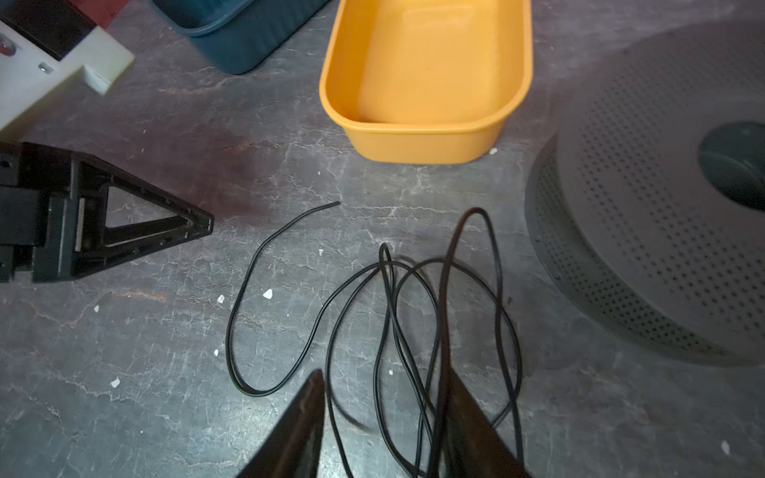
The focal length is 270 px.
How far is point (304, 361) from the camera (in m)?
0.221
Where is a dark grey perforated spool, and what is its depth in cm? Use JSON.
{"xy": [662, 186], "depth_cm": 15.1}
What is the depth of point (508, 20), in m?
0.250
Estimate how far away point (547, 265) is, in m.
0.208
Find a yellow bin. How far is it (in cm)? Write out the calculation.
Pixel: (426, 144)
Edges: (319, 82), (531, 82)
Size in the image = 531 − 319 = 212 px
True size ≈ 16.2 cm
Depth = focal length × true size ÷ size in the image = 270 × 16.2 ÷ 212 = 20.6 cm
